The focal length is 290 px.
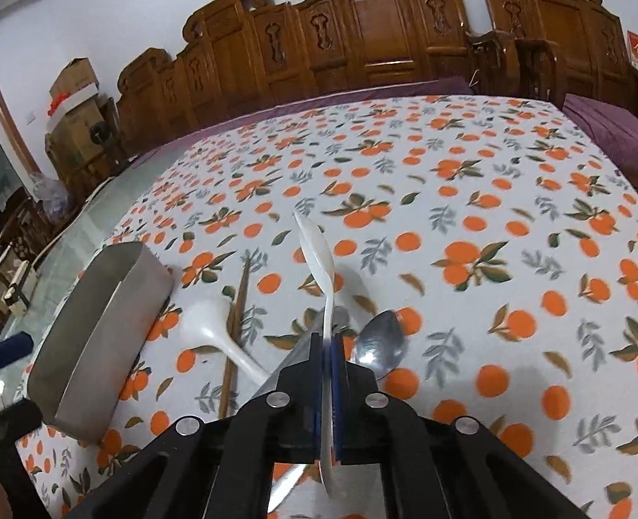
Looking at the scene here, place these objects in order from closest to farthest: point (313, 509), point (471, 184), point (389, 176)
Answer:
1. point (313, 509)
2. point (471, 184)
3. point (389, 176)

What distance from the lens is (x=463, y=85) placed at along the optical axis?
79.2 cm

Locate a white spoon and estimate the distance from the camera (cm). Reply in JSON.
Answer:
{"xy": [314, 246], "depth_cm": 15.5}

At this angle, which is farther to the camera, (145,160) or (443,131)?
(145,160)

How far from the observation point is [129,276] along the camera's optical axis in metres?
0.220

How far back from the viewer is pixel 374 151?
34.9 cm

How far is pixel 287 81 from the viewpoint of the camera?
109.9 centimetres

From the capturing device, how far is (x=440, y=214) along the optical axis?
236 mm

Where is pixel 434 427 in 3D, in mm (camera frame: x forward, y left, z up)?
(68, -33, -48)

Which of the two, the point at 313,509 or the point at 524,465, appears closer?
the point at 524,465

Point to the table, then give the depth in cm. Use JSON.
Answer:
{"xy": [491, 189], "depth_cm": 24.1}

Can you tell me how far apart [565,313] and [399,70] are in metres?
1.119

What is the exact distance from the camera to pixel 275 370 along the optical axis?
17.9 cm

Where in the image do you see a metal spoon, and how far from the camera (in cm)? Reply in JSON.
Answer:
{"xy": [382, 344], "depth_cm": 15.2}

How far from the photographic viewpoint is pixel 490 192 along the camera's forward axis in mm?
238

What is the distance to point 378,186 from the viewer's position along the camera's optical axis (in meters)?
0.290

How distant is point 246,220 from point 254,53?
119.8 cm

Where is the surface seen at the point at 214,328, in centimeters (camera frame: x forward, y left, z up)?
(20.1, 7.8, -5.0)

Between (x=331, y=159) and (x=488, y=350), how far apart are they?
0.978 ft

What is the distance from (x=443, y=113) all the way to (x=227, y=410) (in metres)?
0.485
